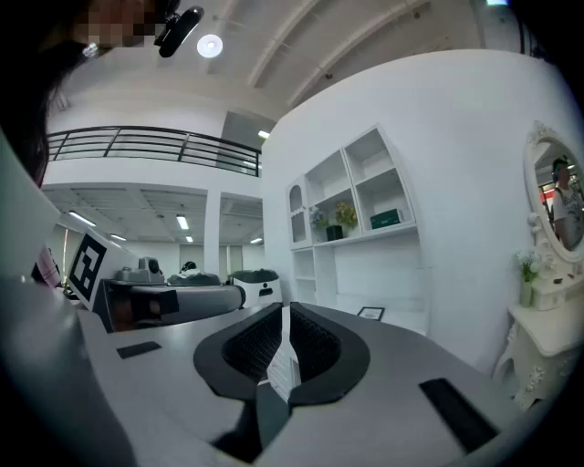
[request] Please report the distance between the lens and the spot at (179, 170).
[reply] Roughly 180.0 cm from the viewpoint.
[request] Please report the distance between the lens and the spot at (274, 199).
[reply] Roughly 216.0 cm from the viewpoint.
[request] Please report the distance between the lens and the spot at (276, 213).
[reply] Roughly 206.4 cm from the viewpoint.
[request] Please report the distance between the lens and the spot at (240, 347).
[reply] Roughly 6.0 cm from the viewpoint.
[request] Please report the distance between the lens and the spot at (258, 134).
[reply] Roughly 347.8 cm from the viewpoint.
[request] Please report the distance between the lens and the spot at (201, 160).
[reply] Roughly 232.7 cm from the viewpoint.
